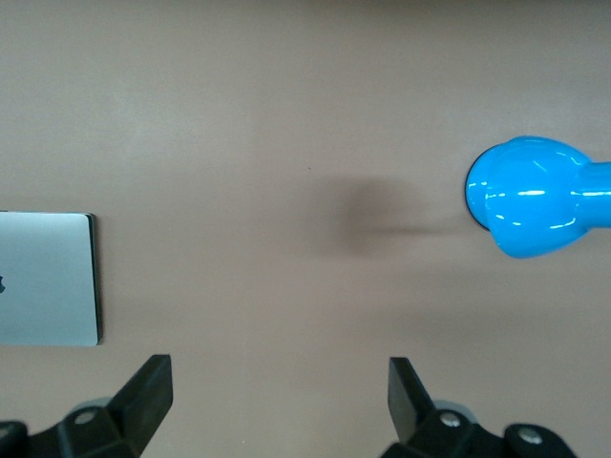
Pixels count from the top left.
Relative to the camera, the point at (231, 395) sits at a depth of 604 millimetres.
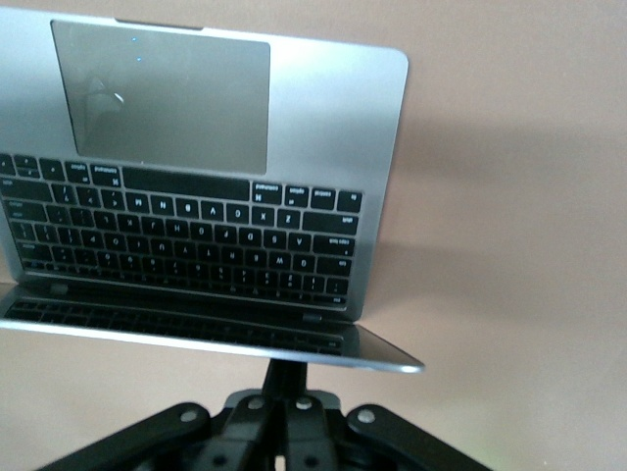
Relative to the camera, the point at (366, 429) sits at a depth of 103 millimetres.
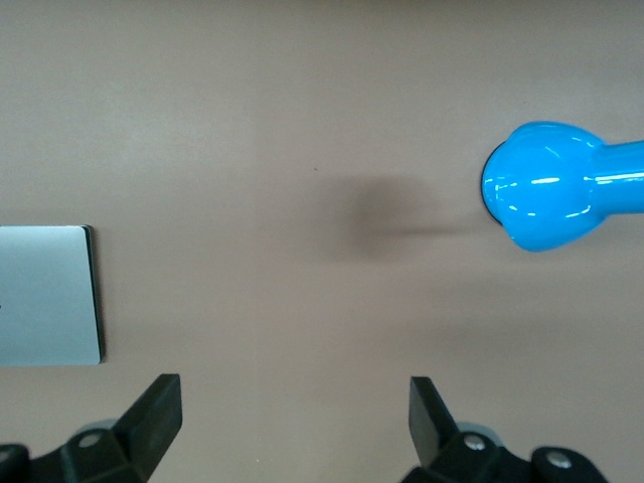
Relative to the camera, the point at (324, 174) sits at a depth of 559 millimetres.
